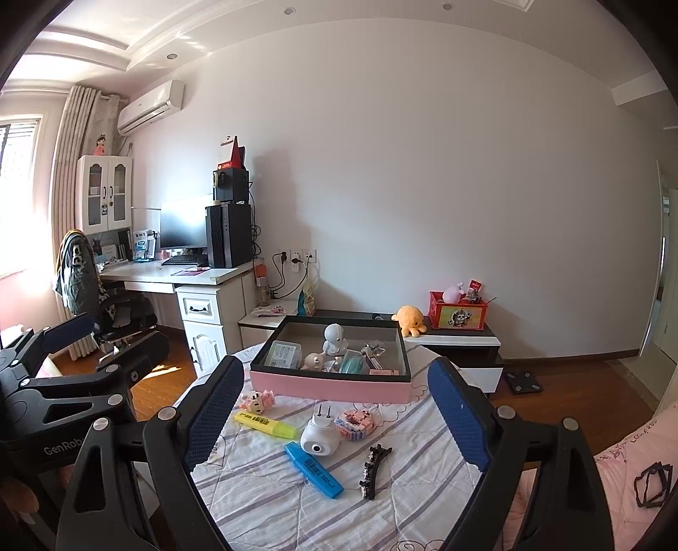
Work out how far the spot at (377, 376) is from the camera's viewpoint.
0.40m
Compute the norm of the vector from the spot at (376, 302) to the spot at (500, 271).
0.85m
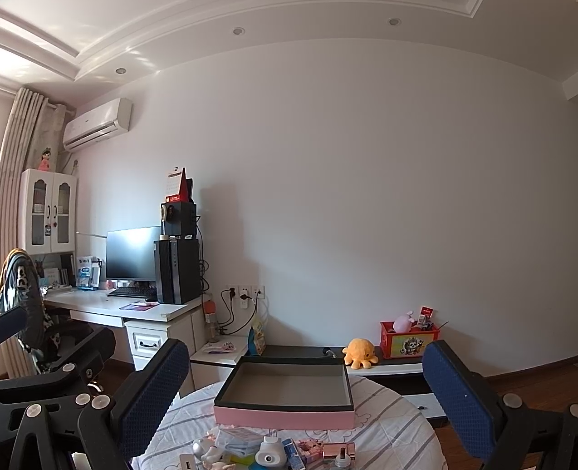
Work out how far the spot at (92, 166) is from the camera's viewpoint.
2.02m
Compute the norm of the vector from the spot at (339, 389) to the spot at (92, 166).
2.58m
